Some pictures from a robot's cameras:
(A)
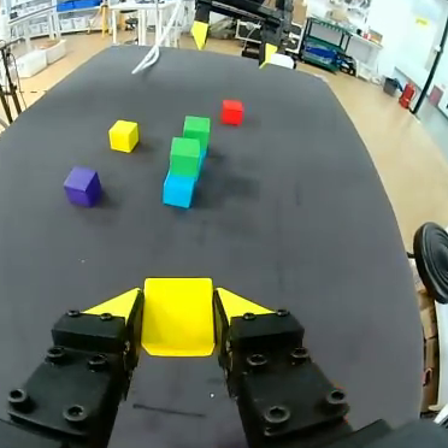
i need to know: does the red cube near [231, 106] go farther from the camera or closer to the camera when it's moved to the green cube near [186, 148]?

closer

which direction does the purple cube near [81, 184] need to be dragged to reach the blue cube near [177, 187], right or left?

right

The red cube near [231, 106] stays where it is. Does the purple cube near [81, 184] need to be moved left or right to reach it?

right

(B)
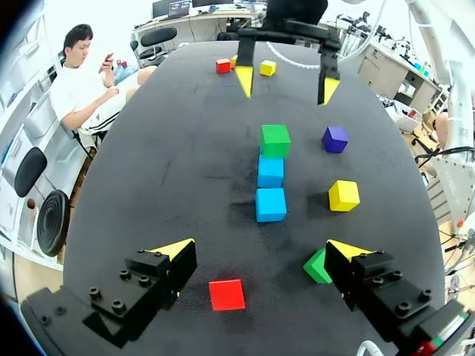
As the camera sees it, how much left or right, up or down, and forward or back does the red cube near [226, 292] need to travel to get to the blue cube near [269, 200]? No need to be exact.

4 centimeters to the right / 8 centimeters up / 5 centimeters forward

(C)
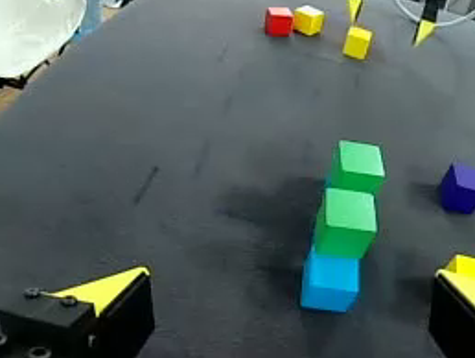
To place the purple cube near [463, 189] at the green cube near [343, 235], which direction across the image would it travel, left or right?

left

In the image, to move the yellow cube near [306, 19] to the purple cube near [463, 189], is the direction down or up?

down

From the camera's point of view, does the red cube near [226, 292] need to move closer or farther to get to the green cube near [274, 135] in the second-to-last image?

farther

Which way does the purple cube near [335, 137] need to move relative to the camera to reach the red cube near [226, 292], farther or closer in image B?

closer

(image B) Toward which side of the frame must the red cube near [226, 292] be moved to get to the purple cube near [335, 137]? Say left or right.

right

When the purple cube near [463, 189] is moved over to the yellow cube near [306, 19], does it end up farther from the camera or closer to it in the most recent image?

farther

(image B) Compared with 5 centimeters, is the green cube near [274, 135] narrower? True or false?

true

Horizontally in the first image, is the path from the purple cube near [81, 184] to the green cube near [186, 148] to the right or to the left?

right

